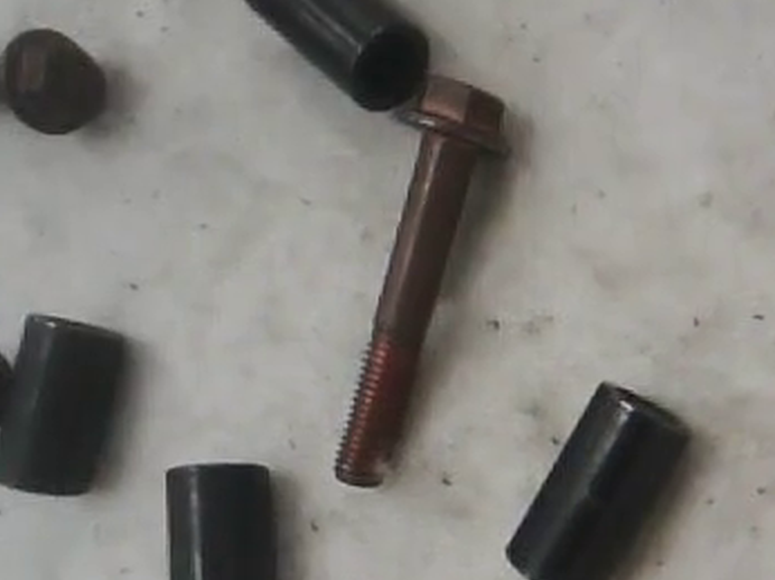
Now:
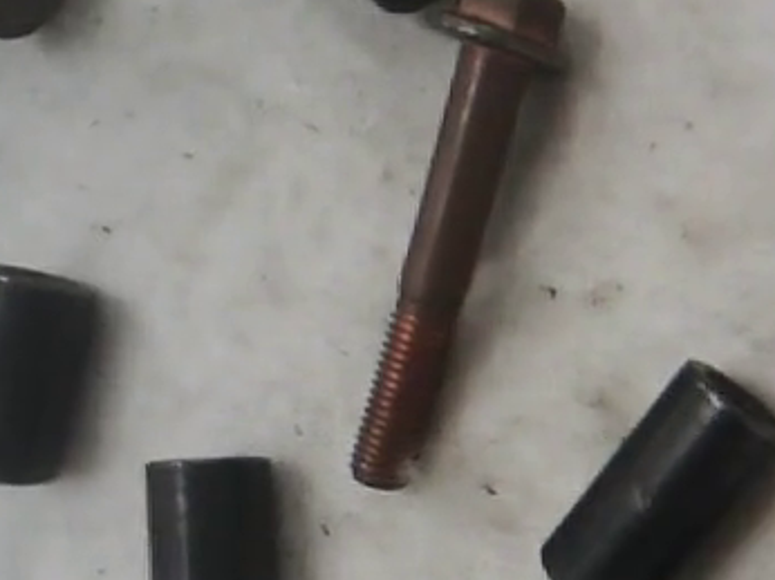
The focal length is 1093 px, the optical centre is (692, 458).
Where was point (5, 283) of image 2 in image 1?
[53, 328]
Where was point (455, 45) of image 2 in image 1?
[419, 135]
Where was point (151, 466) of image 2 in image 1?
[170, 472]
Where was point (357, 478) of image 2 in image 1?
[340, 478]
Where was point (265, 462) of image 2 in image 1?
[264, 469]
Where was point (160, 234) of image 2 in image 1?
[179, 289]
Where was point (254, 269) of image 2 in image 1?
[256, 315]
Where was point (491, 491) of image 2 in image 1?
[449, 486]
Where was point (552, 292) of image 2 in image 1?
[496, 325]
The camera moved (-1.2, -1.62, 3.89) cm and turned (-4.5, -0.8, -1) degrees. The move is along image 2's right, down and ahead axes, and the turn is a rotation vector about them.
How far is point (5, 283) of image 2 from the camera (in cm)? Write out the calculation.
In image 1: (53, 328)
Lens distortion: too large to triangulate
Estimated depth ≈ 17.2 cm
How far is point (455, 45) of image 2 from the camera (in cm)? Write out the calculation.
In image 1: (419, 135)
Lens distortion: small
Without the rotation = (419, 135) rotated by (4.5, 0.8, 1) degrees = (435, 36)
Disparity in x = 435 − 455 = -20 px
Pixels from centre = 435 − 692 = -257 px
Depth = (focal length × move right − pixels from centre × move ahead) ÷ disparity = (1093 × (-1.2) − (-257) × 3.89) ÷ (-20) = (-1311.6 − (-999.73)) ÷ (-20) = -311.87 ÷ (-20) = 15.6 cm
